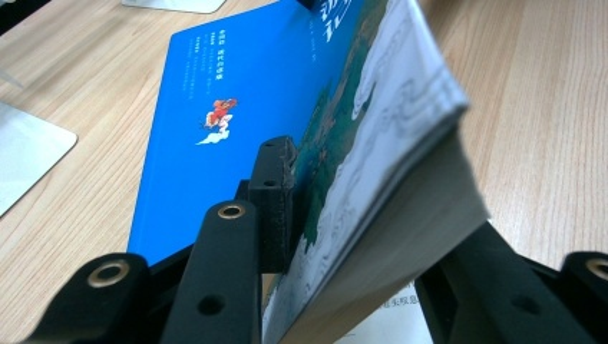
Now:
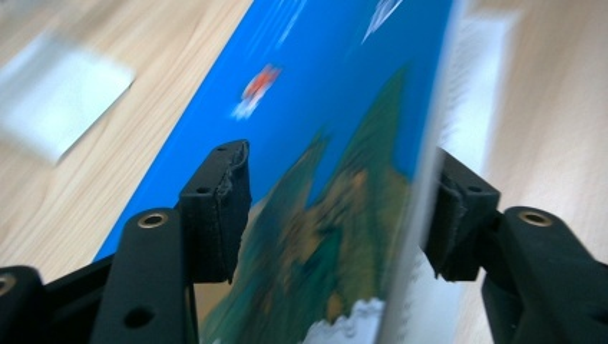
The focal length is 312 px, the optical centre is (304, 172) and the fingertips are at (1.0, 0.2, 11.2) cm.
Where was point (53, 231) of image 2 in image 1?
out of view
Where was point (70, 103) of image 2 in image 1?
[10, 168]
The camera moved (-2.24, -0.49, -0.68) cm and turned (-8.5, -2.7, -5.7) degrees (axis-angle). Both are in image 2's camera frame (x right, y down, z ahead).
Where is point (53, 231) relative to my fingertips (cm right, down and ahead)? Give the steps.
Same point in image 1: out of view, so can't triangulate
Depth by eye ≈ 19.9 cm
Right of the camera = (x − centre x) × depth / focal length = (53 − 304) × 19.9 / 312 = -16.0 cm
Down from the camera = (y − centre y) × depth / focal length = (231 − 172) × 19.9 / 312 = 3.8 cm
Offset = (right, down, depth) − fingertips = (-16.0, 3.8, 19.9) − (1.0, 0.2, 11.2) = (-17.0, 3.6, 8.7) cm
Between the fingers? no
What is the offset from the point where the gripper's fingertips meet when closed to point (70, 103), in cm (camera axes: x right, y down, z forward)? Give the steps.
Same point in image 1: (10, 168)
Lens distortion: small
With the camera's turn undone = (10, 168) rotated by (8.5, 2.7, 5.7) degrees = (35, 94)
Disparity in x = 35 − 70 = -35 px
Pixels from centre = 35 − 304 = -269 px
Depth = (focal length × move right − pixels from centre × move ahead) / disparity = (312 × (-2.24) − (-269) × (-0.68)) / (-35) = (-698.88 − 182.92) / (-35) = -881.8 / (-35) = 25.2 cm
Right of the camera = (x − centre x) × depth / focal length = (70 − 304) × 25.2 / 312 = -18.9 cm
Down from the camera = (y − centre y) × depth / focal length = (103 − 172) × 25.2 / 312 = -5.6 cm
Offset = (right, down, depth) − fingertips = (-18.9, -5.6, 25.2) − (1.0, 0.2, 11.2) = (-19.9, -5.8, 14.0) cm
Between the fingers? no
